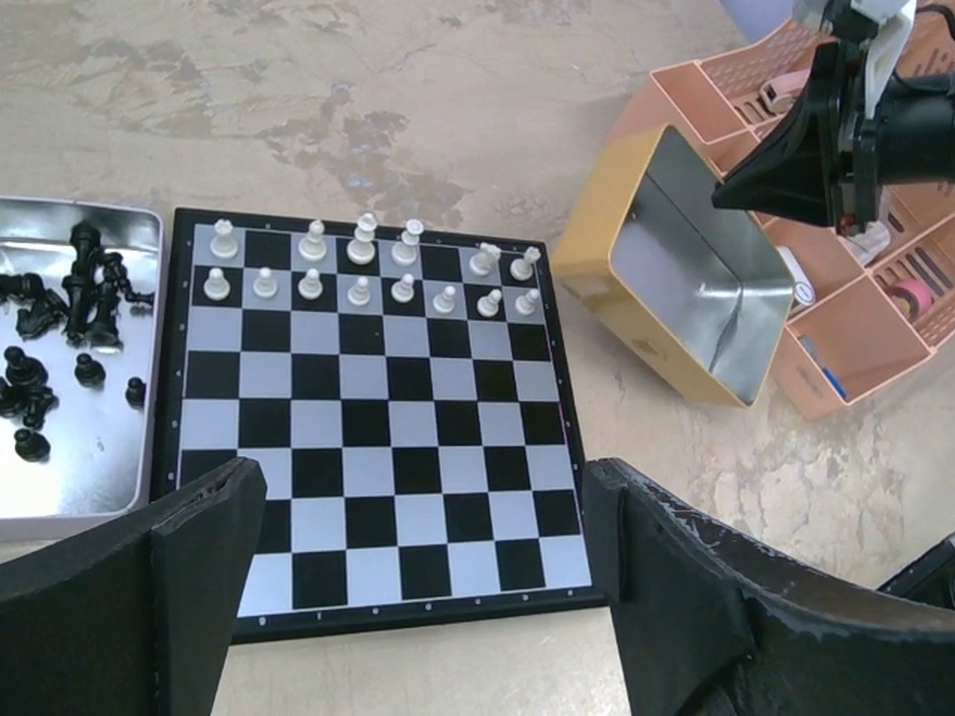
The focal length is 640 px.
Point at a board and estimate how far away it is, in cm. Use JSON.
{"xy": [396, 403], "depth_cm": 42.8}
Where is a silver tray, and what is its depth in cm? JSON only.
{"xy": [18, 500], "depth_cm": 35.1}
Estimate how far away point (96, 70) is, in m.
0.484
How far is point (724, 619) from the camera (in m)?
0.077
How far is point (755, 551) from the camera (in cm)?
9.1
